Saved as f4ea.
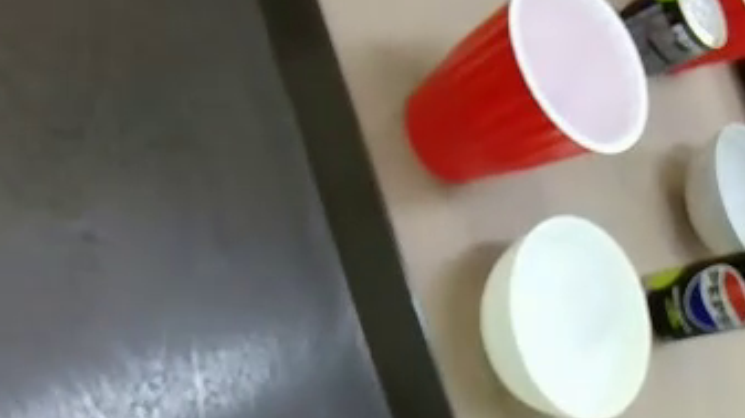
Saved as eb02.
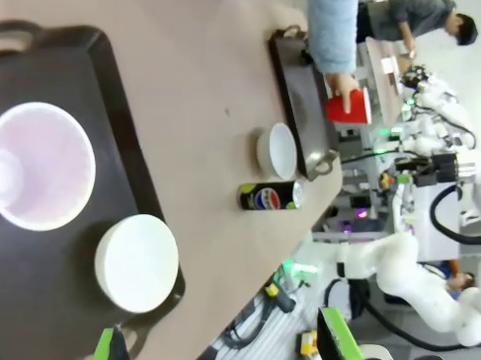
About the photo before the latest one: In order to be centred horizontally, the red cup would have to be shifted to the left.
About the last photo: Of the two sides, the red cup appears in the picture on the right.
